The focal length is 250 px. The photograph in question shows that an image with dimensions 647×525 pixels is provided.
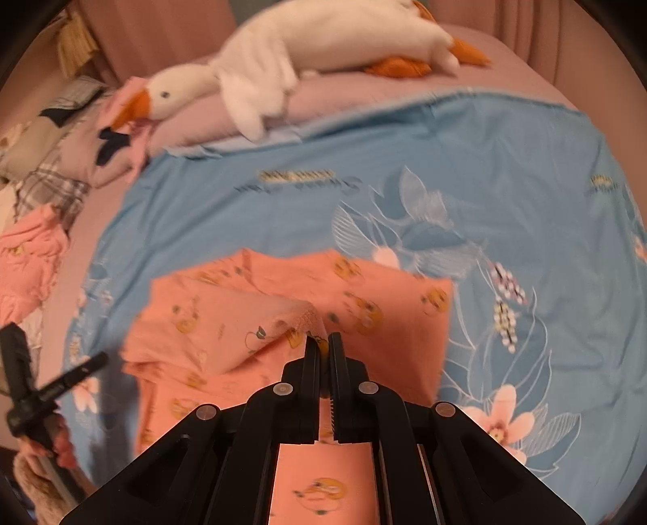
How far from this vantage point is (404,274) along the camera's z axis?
0.24 metres

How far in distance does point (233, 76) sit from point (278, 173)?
292mm

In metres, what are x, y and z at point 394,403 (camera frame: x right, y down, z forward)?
(0.022, 0.038, 0.066)

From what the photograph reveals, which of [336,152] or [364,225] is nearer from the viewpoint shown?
[364,225]

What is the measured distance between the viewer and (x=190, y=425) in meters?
0.06

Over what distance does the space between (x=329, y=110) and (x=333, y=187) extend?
0.495 feet

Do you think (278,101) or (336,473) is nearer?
(336,473)

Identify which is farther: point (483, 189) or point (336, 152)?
point (336, 152)

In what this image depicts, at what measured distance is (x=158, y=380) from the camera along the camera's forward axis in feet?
0.78

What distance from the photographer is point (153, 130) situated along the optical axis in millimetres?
440

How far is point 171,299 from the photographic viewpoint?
265 mm

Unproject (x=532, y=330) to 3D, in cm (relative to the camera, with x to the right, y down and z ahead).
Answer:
(22.2, 5.6, 19.1)

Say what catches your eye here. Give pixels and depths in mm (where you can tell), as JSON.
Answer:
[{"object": "garment", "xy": [363, 306], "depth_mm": 228}, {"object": "long white plush goose", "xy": [323, 36]}, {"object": "plaid pillow", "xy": [49, 185]}]

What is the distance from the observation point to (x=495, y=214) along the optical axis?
25.8 cm

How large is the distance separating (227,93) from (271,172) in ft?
0.80

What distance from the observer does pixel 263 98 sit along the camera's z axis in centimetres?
33.2

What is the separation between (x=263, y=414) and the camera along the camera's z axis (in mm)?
62

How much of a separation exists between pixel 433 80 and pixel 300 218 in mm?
380
